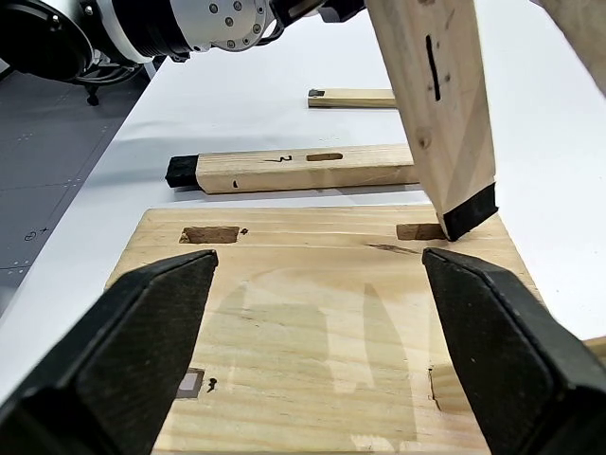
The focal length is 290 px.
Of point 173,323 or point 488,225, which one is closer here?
point 173,323

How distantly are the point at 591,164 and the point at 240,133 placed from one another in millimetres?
337

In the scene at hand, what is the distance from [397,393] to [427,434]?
0.058ft

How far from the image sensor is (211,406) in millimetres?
127

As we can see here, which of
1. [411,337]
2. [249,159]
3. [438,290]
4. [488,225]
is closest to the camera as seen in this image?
[438,290]

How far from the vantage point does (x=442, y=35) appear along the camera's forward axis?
120mm

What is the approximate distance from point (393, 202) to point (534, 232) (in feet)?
0.337

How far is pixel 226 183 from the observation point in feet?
0.775

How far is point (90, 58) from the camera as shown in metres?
0.216

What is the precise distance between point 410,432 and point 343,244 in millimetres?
101

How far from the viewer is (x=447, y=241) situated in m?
0.178

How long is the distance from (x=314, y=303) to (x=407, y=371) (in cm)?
5.4

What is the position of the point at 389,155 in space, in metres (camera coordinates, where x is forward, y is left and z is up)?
(0.242, -0.063, 0.072)

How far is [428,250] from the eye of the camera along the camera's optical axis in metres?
0.102

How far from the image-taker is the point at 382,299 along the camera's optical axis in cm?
15.4

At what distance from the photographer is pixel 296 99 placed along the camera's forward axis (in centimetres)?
35.4

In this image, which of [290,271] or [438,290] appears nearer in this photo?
[438,290]

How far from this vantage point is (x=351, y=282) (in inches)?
6.35

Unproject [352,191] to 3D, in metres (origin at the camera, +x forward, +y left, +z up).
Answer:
(0.244, -0.032, 0.042)

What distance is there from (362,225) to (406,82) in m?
0.086

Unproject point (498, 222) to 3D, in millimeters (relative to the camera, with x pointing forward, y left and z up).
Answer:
(185, -118, 12)

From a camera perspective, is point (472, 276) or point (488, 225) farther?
point (488, 225)

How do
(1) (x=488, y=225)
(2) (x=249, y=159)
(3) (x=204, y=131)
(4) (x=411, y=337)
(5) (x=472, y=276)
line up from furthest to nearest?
1. (3) (x=204, y=131)
2. (2) (x=249, y=159)
3. (1) (x=488, y=225)
4. (4) (x=411, y=337)
5. (5) (x=472, y=276)
